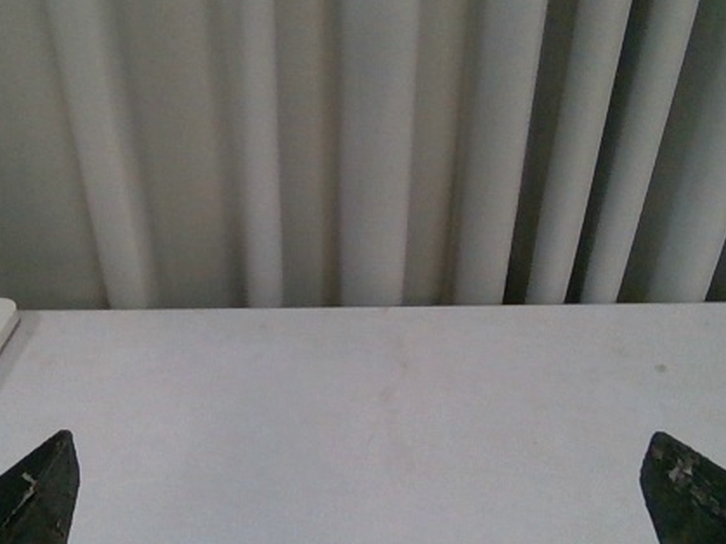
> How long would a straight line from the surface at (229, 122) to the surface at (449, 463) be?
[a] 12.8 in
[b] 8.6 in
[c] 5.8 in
[a] 12.8 in
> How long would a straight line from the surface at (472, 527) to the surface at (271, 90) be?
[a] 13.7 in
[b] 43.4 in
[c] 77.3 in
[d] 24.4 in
[a] 13.7 in
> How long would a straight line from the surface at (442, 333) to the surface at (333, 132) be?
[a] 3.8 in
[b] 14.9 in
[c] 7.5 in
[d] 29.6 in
[c] 7.5 in
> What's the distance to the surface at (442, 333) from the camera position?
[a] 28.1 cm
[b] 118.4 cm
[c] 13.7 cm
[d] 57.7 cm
[d] 57.7 cm
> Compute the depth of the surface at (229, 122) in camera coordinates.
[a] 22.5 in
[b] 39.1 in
[a] 22.5 in
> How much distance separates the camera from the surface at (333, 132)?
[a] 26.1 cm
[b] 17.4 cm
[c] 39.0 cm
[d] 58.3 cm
[d] 58.3 cm
